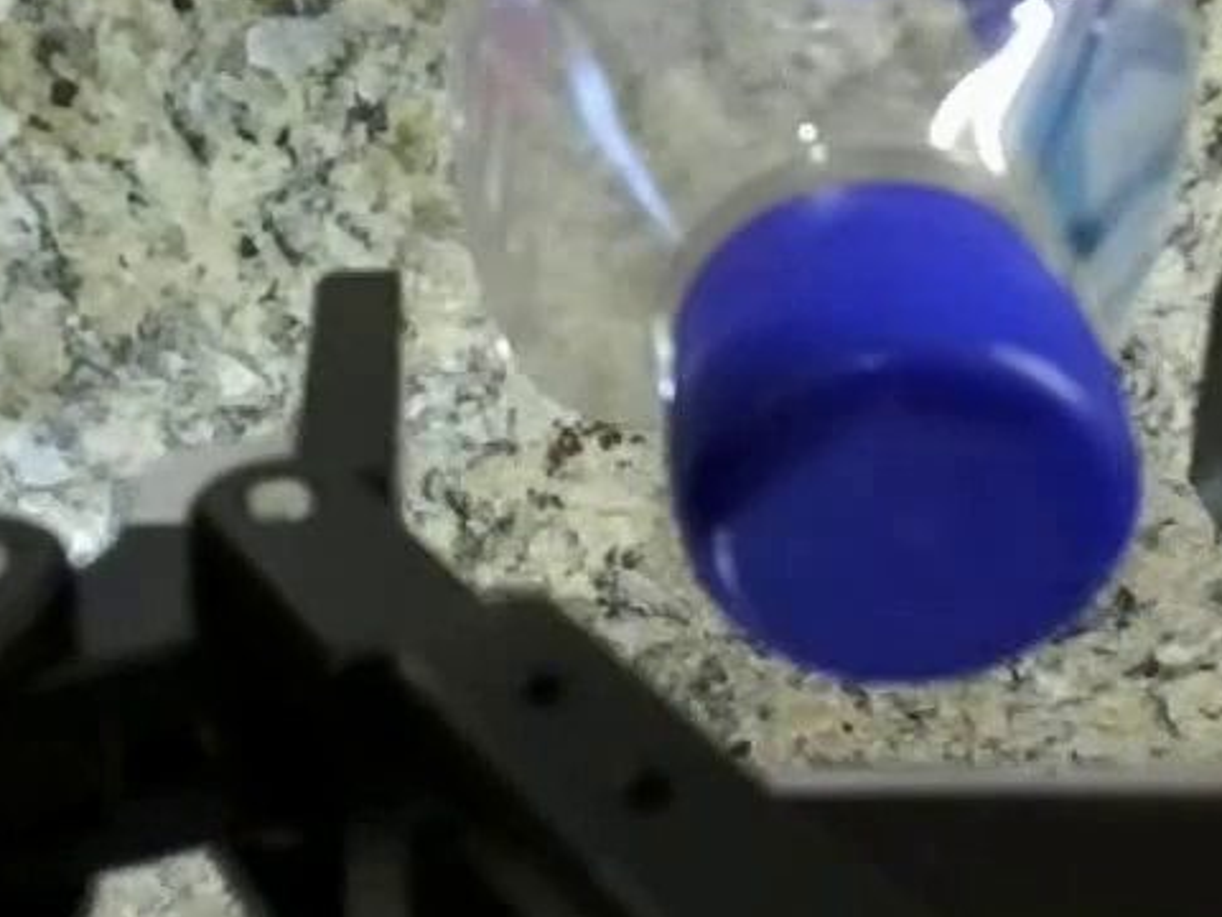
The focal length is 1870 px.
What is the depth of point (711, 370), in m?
0.121
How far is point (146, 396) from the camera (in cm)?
33.7
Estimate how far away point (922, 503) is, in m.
0.116
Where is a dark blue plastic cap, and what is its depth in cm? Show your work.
Location: (902, 429)
Edges: (821, 192), (965, 673)
Size in the image = √((965 - 821)² + (673 - 192)²) = 502 px
True size ≈ 3.3 cm
Distance = focal length × true size / size in the image = 1870 × 3.3 / 502 = 12.3 cm
